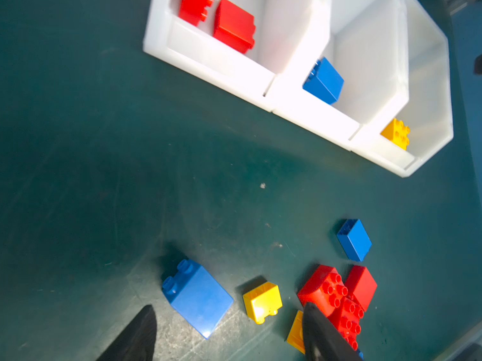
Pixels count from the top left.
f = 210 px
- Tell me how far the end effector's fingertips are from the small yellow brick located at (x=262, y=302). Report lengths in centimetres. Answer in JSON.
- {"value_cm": 11.4}
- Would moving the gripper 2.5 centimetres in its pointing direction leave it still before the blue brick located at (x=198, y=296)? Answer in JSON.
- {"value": true}
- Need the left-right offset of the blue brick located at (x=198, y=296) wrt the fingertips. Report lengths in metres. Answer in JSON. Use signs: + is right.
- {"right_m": -0.022}
